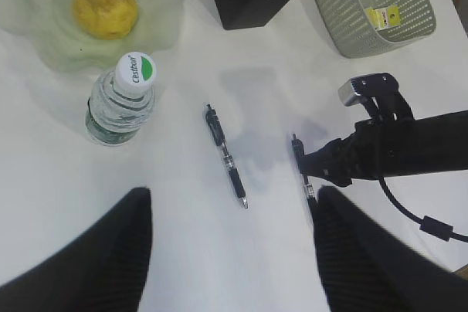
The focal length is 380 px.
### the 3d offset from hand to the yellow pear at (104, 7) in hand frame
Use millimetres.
Relative to the gripper's fingertips, the yellow pear at (104, 7) is positioned 145 mm left, 30 mm up and 347 mm forward.

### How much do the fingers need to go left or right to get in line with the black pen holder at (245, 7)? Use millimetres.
The off-center distance of the black pen holder at (245, 7) from the gripper centerline is 18 mm right.

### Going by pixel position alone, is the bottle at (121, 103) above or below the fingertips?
In the image, the bottle at (121, 103) is above the fingertips.

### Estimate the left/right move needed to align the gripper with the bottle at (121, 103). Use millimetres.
Lining my fingers up with the bottle at (121, 103) takes a sideways move of 97 mm left.

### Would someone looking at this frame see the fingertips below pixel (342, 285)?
No.

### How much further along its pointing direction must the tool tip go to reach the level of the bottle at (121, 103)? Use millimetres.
Looking down the gripper's axis, the fingertips are behind the bottle at (121, 103) by 212 mm.

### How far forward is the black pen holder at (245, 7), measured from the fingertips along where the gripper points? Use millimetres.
Looking down the gripper's axis, the fingertips are behind the black pen holder at (245, 7) by 429 mm.

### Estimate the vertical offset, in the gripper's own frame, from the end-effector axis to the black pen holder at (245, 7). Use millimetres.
In the gripper frame, the vertical correction needed to align with the black pen holder at (245, 7) is 23 mm up.

